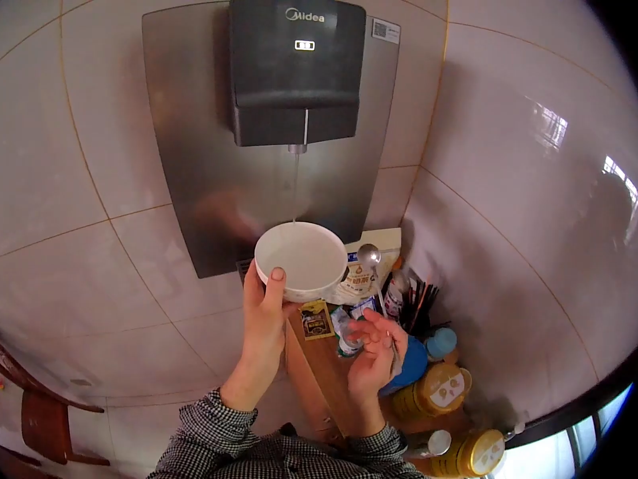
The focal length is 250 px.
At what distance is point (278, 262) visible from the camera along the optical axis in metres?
0.377

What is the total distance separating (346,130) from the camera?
269 mm

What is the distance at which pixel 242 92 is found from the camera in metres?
0.201

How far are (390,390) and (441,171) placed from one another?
54.8 cm

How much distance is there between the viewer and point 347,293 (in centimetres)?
74.0

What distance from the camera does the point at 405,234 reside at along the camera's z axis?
752 millimetres

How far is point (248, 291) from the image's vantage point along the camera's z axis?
320 mm

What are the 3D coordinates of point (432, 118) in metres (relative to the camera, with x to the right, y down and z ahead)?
(0.293, -0.295, 0.515)

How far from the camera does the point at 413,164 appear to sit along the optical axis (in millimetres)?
600

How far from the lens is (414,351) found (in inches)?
20.51

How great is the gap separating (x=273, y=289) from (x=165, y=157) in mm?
212

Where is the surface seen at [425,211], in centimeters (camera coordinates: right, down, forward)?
(30.7, -7.5, 65.5)

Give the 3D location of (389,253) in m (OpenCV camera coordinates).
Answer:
(0.196, 0.040, 0.663)

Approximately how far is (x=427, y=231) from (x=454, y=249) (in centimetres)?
10.9

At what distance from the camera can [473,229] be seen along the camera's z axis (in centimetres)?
53.4
